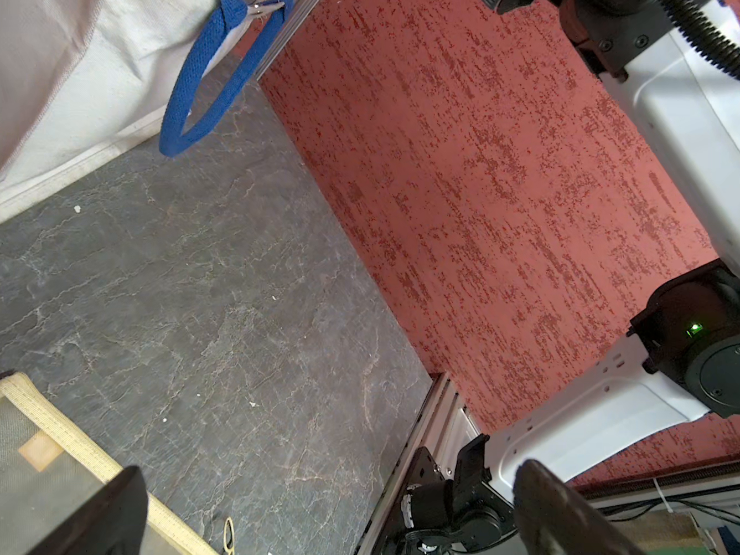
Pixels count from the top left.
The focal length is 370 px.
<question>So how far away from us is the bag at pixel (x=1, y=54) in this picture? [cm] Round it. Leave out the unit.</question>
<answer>24</answer>
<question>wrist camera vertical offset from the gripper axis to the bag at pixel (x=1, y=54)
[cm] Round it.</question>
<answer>10 up</answer>
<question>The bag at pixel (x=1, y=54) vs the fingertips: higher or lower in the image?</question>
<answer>higher</answer>
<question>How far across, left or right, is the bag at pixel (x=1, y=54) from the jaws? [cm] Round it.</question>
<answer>21 to the left</answer>
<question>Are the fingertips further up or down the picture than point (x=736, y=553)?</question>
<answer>up</answer>
